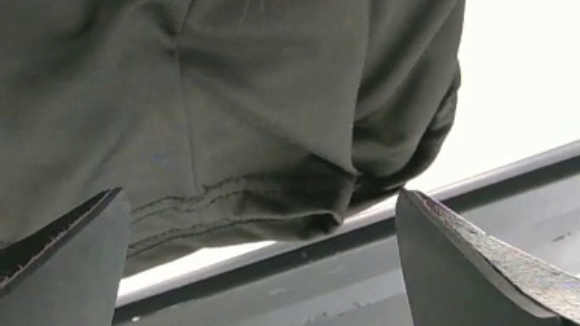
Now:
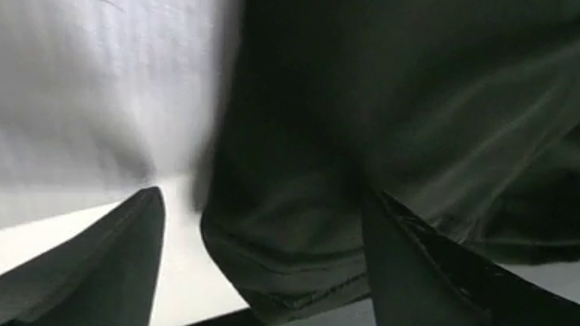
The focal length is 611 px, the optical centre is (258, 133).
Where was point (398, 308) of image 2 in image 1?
on the gripper
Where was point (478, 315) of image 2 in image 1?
on the gripper
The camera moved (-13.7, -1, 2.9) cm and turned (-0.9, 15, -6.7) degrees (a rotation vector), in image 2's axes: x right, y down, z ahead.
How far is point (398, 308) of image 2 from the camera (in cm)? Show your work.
In image 1: it moves with the camera, so can't triangulate
Depth ≈ 10.9 cm
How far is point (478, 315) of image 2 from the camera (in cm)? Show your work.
In image 1: it moves with the camera, so can't triangulate
Depth ≈ 7.3 cm
